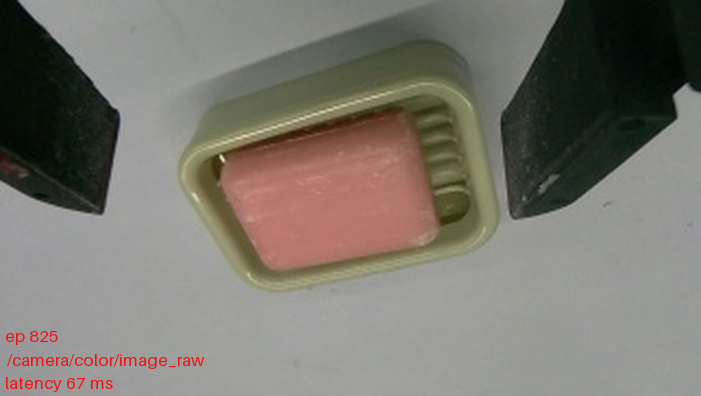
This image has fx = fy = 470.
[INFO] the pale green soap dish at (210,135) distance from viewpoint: 0.19 metres.
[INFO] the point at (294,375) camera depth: 0.31 metres.
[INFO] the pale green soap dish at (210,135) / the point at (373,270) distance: 0.09 metres.
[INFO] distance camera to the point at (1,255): 0.27 metres.
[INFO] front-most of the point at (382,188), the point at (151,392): The point at (382,188).
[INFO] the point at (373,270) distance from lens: 0.21 metres.
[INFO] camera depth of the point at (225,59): 0.20 metres.
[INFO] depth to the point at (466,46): 0.19 metres.
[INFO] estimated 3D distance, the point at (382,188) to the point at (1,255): 0.24 metres.
